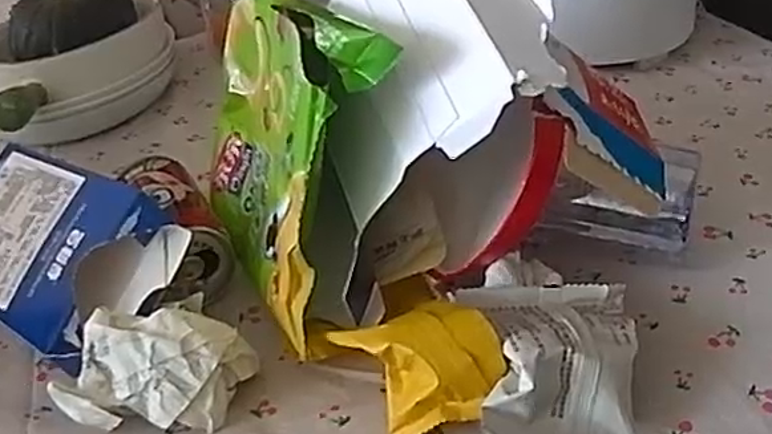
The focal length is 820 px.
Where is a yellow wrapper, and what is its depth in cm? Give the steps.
Position in the image: (429, 366)
Endpoints: (399, 314), (445, 426)
Span in the image = √((445 - 399)² + (426 - 314)²) = 121 px
True span ≈ 4.8 cm
Distance from the camera = focal length × true span / span in the image = 820 × 4.8 / 121 = 32.5 cm
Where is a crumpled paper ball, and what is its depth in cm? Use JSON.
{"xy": [160, 373], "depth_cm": 32.9}
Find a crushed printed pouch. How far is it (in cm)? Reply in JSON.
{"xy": [569, 366], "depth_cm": 31.0}
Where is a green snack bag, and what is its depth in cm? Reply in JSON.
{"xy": [283, 141], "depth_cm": 32.9}
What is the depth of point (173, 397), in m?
0.331
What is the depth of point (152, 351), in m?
0.326
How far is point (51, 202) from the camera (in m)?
0.389
